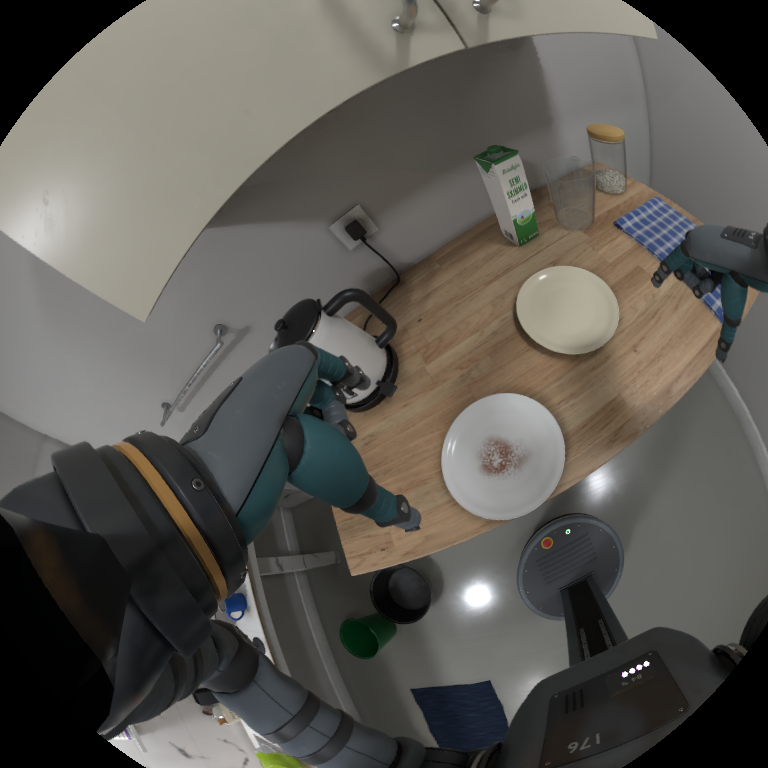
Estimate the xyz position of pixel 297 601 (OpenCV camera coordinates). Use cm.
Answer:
(-55.5, 139.6, 129.4)

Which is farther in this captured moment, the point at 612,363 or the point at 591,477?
the point at 591,477

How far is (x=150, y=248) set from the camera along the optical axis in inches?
6.80

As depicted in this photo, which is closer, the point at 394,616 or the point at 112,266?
the point at 112,266

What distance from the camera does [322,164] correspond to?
0.41m

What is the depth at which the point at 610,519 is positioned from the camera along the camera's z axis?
2.621 feet

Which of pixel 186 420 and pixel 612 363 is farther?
pixel 186 420

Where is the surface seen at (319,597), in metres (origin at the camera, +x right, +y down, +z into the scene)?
(-0.426, 1.410, 1.377)

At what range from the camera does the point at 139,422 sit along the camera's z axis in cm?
75.4

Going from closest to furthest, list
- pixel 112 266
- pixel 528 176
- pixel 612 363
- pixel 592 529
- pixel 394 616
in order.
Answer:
pixel 112 266 < pixel 612 363 < pixel 528 176 < pixel 592 529 < pixel 394 616

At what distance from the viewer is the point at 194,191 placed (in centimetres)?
15.5

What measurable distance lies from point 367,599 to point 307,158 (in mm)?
1886

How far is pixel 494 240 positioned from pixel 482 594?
142.4 centimetres

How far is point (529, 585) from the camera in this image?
0.73 meters

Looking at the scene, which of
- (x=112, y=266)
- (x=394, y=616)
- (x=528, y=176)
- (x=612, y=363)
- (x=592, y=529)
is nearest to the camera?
(x=112, y=266)

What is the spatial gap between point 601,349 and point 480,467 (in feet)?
0.95

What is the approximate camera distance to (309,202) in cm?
46.6

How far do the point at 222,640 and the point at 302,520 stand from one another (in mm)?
1815

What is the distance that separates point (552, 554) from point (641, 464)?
602 millimetres

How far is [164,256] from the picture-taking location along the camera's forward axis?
0.613ft

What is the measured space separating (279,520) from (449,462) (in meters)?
1.69

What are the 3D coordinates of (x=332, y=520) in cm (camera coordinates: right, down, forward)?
(-32.8, 87.0, 156.6)

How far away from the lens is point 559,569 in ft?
2.30
